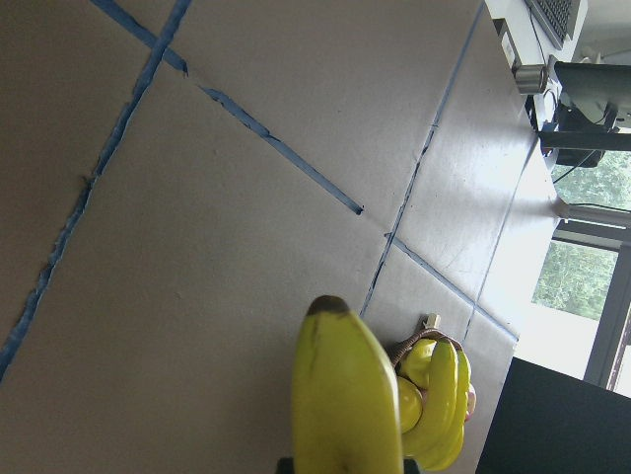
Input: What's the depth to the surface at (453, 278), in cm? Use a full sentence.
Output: Measured from the camera, the surface at (453, 278) is 82.1 cm away.
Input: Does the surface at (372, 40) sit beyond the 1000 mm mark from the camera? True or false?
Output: False.
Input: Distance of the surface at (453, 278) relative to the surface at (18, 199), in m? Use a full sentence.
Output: A string stretched from the surface at (18, 199) to the surface at (453, 278) would measure 0.695 m.
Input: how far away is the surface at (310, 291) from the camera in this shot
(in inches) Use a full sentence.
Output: Looking through the camera, the surface at (310, 291) is about 20.5 in away.
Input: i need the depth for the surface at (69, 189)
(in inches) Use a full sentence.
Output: The z-distance from the camera to the surface at (69, 189) is 12.0 in.
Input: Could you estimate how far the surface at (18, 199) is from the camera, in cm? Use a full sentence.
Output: The surface at (18, 199) is at a depth of 28.3 cm.
